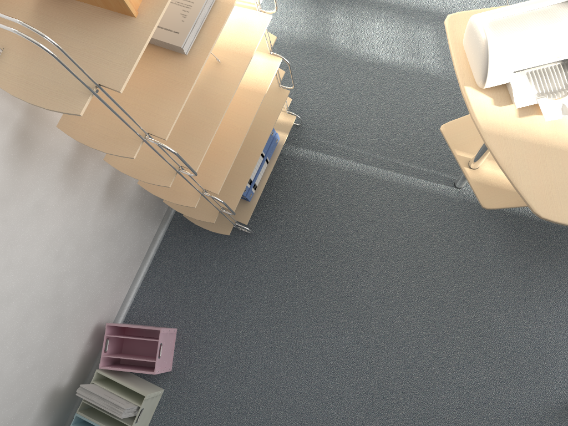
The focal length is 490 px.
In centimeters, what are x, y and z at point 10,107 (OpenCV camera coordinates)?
(-70, -27, 126)

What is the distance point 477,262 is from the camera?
2130 millimetres

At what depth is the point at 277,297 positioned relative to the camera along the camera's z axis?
2203 millimetres

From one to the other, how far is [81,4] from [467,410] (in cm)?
196

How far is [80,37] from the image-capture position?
1.00 meters

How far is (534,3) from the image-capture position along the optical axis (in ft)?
4.70

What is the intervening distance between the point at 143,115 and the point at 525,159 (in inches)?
43.5

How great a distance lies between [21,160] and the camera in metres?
1.36

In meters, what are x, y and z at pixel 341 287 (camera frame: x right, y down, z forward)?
(0.26, 0.33, 2.18)

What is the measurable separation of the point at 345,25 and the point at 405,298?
1378 mm

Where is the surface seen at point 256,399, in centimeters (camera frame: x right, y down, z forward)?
(-12, 80, 211)

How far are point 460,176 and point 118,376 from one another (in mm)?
1676

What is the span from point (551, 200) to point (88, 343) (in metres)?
1.84

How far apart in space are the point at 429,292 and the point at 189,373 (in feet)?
3.64

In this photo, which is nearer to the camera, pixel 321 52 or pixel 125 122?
pixel 125 122

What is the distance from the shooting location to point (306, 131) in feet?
7.78

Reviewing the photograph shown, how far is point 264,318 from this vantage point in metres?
2.19

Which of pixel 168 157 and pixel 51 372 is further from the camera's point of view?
pixel 51 372

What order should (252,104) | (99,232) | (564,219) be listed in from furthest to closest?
(99,232), (252,104), (564,219)

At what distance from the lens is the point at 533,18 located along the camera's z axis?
142 cm

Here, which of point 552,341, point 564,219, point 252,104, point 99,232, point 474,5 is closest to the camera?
point 564,219

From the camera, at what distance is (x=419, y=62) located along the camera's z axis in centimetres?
238
